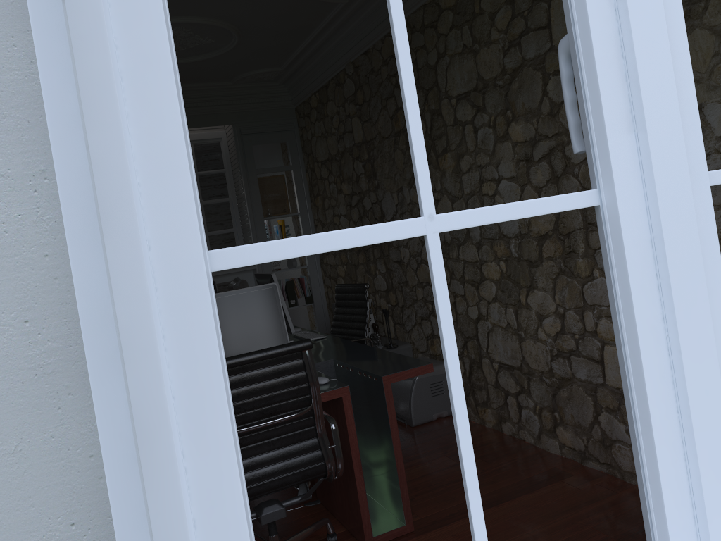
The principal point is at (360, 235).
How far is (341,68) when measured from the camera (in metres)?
5.34

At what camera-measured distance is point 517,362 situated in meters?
3.69

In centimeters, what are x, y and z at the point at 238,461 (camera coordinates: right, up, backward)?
(-12, -23, -63)

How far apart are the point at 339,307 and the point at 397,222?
402cm

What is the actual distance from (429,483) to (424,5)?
9.49 ft

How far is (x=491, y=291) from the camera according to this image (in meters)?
3.81

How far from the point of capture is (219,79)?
230 inches

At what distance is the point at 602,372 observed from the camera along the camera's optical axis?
306 centimetres

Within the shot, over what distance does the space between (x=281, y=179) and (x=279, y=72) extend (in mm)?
1192

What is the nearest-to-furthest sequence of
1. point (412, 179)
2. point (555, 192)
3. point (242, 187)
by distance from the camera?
point (555, 192), point (412, 179), point (242, 187)

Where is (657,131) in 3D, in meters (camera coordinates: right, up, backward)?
(0.41, 0.14, -0.86)

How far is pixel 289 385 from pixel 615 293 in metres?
1.75

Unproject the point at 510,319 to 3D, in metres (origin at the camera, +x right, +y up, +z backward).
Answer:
(0.89, -0.49, -3.67)

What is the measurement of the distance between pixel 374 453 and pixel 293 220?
441 centimetres

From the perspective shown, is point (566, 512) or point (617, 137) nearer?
point (617, 137)

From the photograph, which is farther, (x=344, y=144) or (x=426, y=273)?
(x=344, y=144)

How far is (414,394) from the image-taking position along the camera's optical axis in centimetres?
431

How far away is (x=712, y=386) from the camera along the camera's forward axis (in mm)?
873

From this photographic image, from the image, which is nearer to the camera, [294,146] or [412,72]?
[412,72]

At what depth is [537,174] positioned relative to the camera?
3264mm

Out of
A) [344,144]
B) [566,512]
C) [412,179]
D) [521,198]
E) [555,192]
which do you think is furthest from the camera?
[344,144]

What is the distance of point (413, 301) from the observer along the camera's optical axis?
15.7ft

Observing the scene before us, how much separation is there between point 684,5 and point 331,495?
2681 mm
